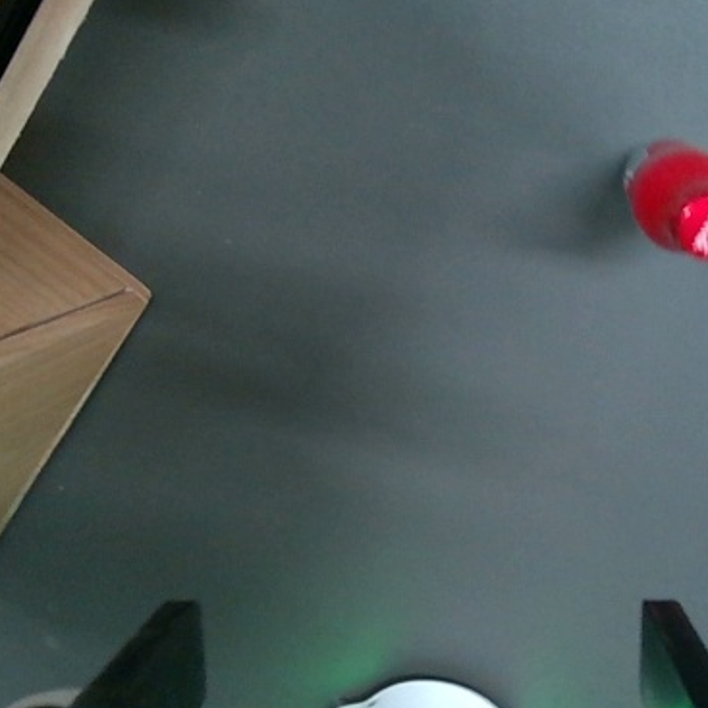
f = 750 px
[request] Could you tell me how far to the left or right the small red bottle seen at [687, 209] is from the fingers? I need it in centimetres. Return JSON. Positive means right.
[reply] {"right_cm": 10.4}
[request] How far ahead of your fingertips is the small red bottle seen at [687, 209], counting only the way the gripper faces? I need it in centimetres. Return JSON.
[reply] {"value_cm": 17.1}
